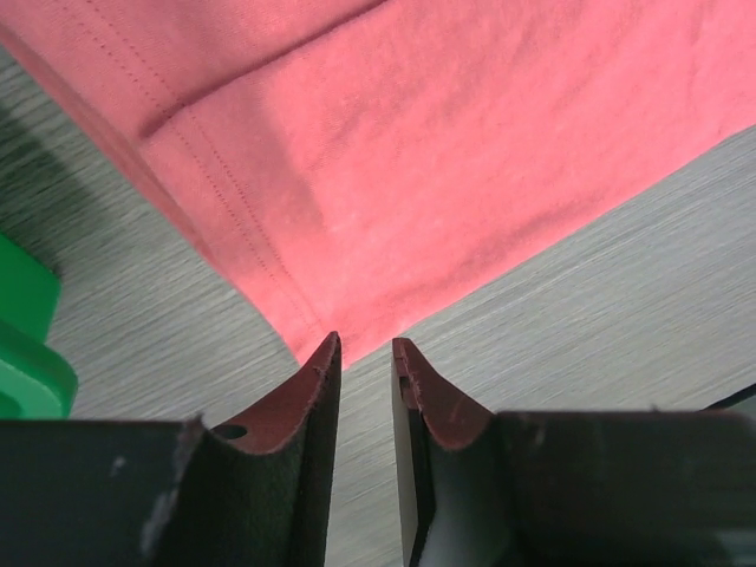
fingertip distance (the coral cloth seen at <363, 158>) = 7.1 cm
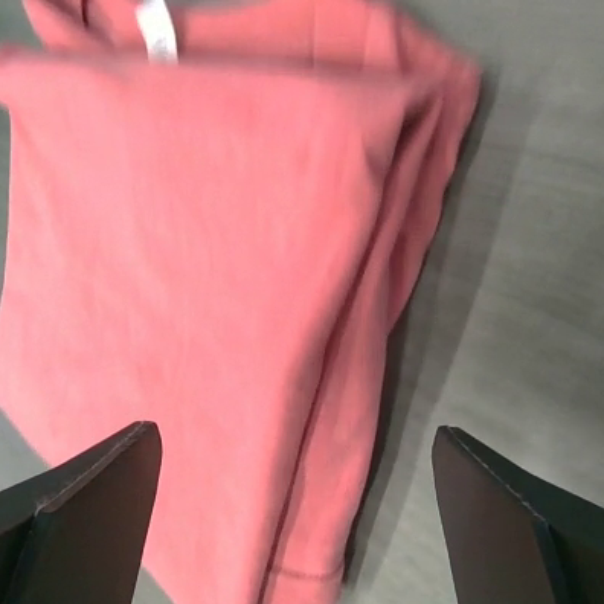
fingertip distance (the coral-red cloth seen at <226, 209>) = 9.2 cm
